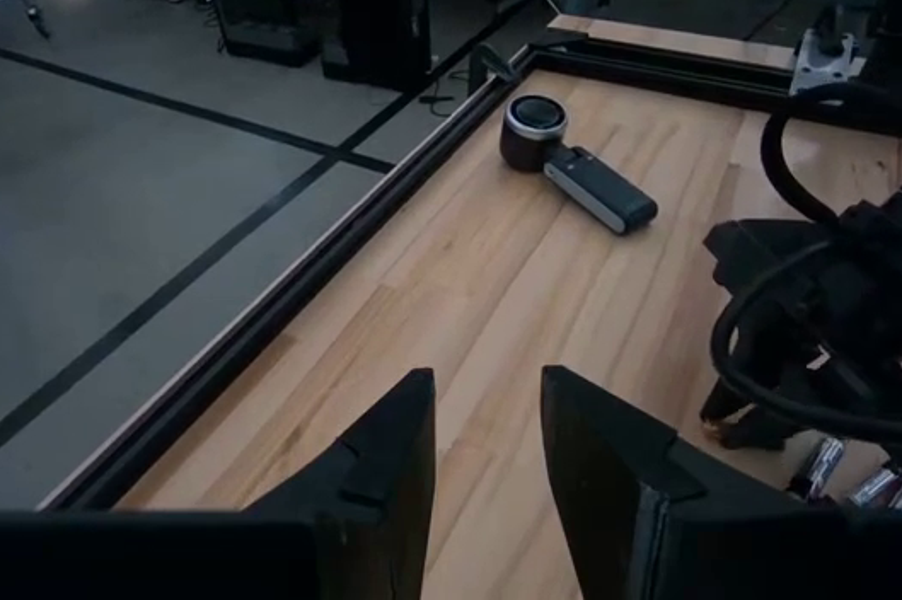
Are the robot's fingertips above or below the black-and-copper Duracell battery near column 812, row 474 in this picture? above
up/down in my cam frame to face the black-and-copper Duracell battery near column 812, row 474 down
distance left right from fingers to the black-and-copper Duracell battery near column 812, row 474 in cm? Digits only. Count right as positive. 20.3
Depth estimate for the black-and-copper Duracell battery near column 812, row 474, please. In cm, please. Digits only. 30.4
